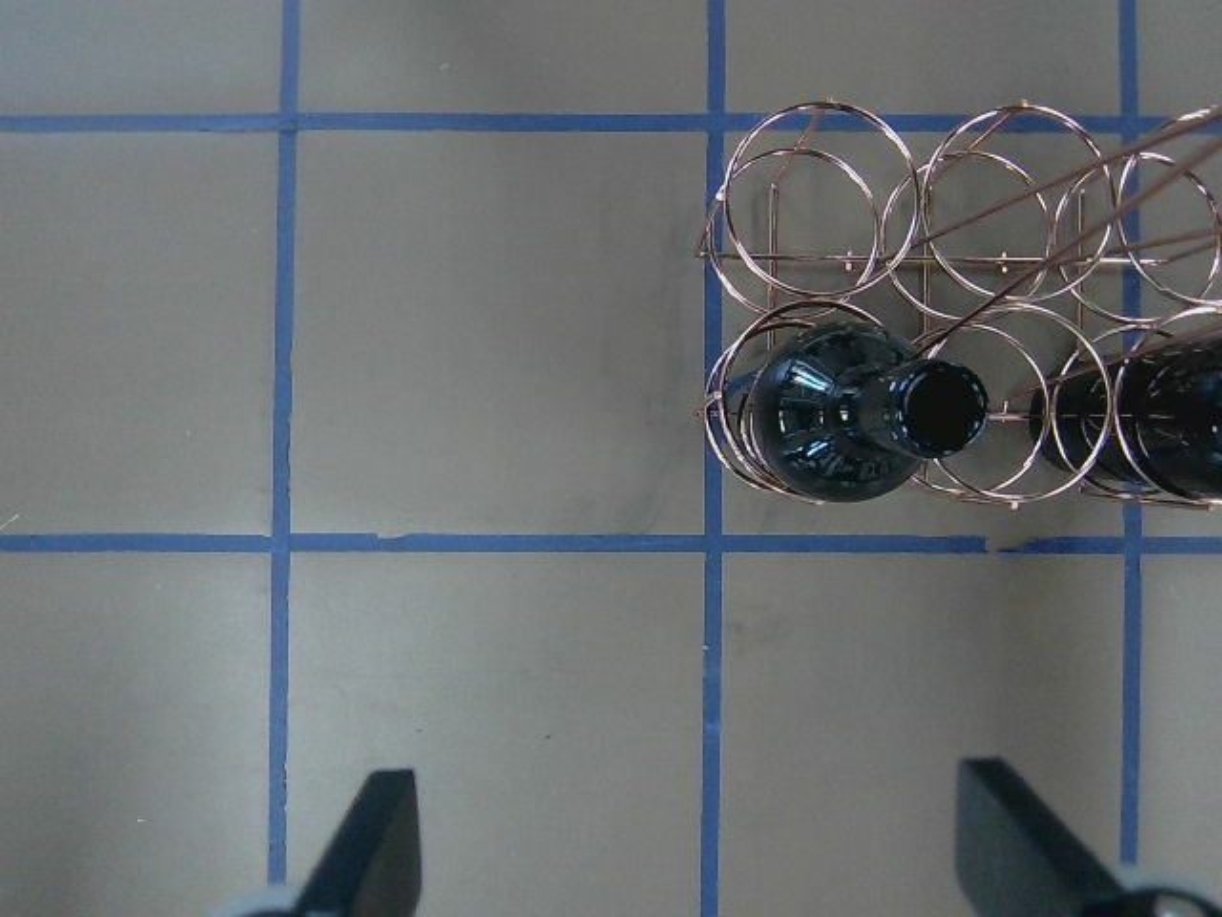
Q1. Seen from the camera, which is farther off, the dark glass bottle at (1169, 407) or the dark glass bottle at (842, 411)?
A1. The dark glass bottle at (1169, 407)

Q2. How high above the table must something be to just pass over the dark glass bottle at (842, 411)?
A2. About 253 millimetres

